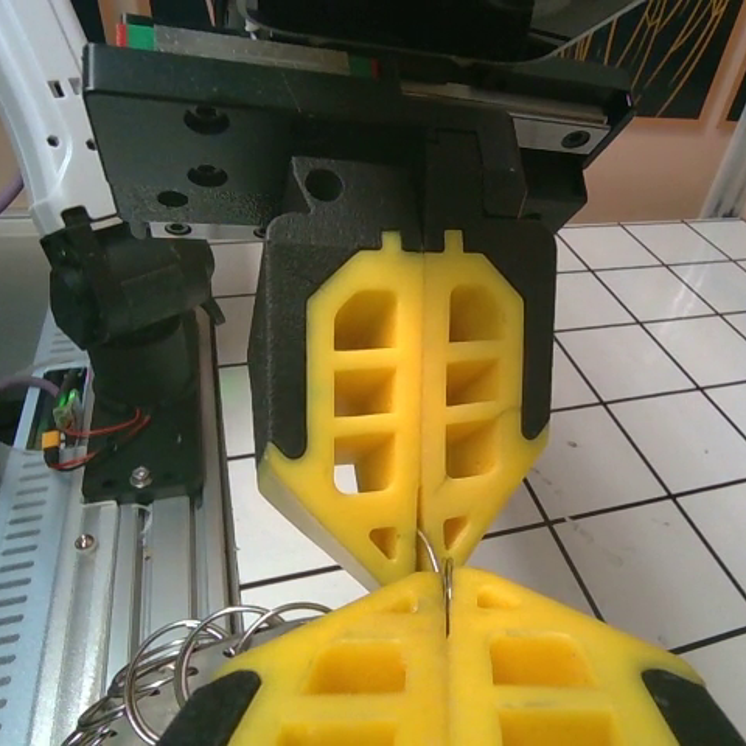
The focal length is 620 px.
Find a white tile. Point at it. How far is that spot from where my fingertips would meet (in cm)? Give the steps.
Where the fingertips would meet: at (446, 606), depth ≈ 9.3 cm
White tile: at (656, 583), depth ≈ 38.2 cm
Forward = object depth − fingertip depth = 38.2 − 9.3 = 28.9 cm
Right of the fingertips ≈ 13.8 cm
Down from the fingertips ≈ 9.3 cm
Distance = √(forward² + right² + down²) = √(28.9² + 13.8² + 9.3²) = 33.3 cm
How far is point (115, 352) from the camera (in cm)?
38.3
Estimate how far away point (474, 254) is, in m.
0.11
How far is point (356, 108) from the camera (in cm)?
10.4
